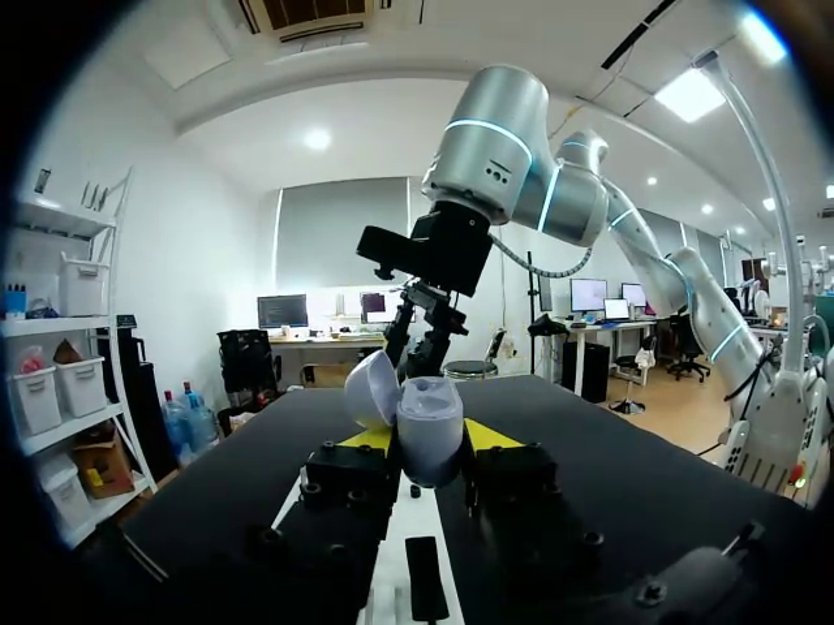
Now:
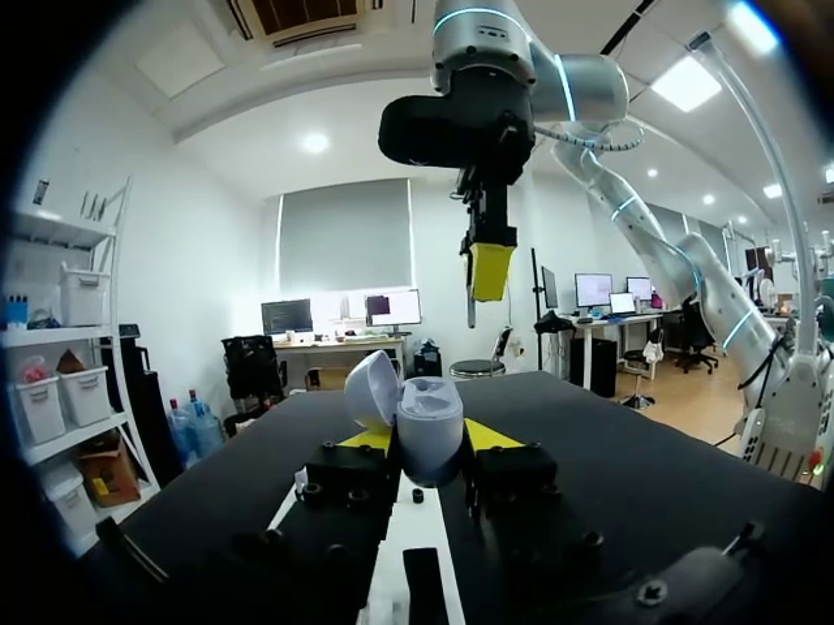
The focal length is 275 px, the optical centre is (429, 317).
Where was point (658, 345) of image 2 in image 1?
[650, 352]
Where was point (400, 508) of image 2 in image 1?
[399, 502]
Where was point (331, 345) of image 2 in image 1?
[326, 341]
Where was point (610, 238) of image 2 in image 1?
[606, 245]
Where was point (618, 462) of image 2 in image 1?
[602, 466]
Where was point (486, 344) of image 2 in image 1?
[480, 345]
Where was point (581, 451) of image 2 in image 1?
[568, 453]
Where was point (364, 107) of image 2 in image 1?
[369, 106]
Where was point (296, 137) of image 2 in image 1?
[299, 133]
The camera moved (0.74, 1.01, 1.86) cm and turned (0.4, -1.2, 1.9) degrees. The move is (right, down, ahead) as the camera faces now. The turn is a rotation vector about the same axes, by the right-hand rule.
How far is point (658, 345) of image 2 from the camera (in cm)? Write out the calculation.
Same point in image 1: (650, 352)
Lens distortion: too large to triangulate
Depth by eye: about 153.5 cm
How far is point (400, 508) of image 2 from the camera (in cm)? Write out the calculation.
Same point in image 1: (399, 502)
Lens distortion: too large to triangulate
Depth by eye: about 21.1 cm
